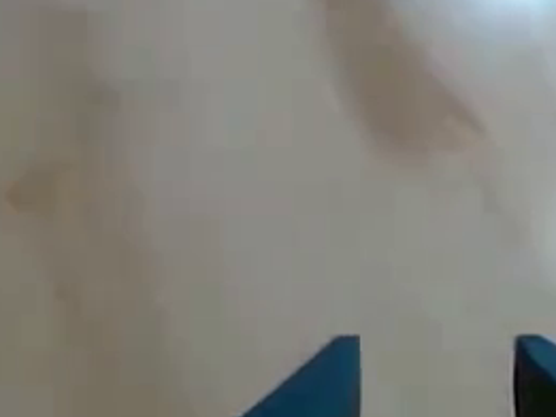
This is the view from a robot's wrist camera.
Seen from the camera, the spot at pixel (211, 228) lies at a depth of 20.8 cm.
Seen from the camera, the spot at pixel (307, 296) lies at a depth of 20.8 cm.
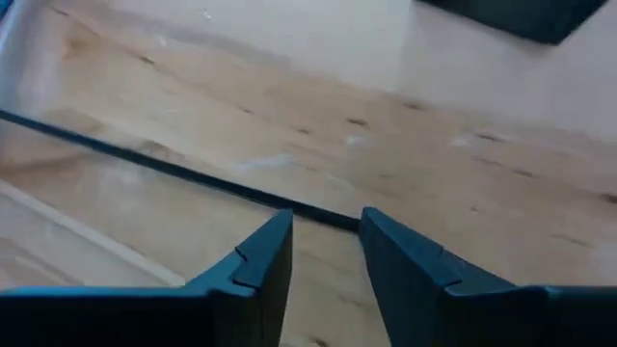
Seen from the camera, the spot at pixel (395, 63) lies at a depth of 11.3 cm.
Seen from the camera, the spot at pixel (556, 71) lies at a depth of 10.0 cm.
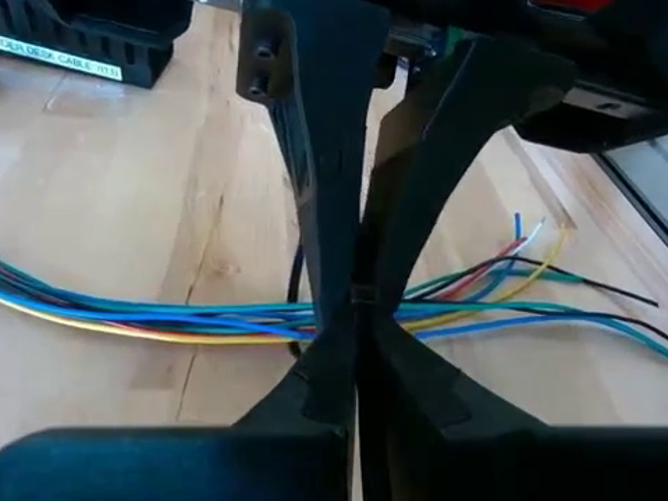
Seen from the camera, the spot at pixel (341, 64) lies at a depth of 10.6 cm.
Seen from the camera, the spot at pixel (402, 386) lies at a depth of 7.1 cm.
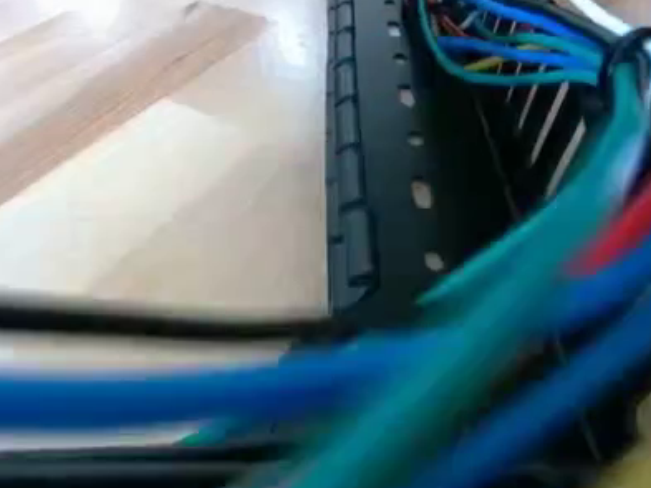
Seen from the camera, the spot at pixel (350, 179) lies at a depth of 12.2 cm.
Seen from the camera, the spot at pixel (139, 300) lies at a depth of 14.3 cm.
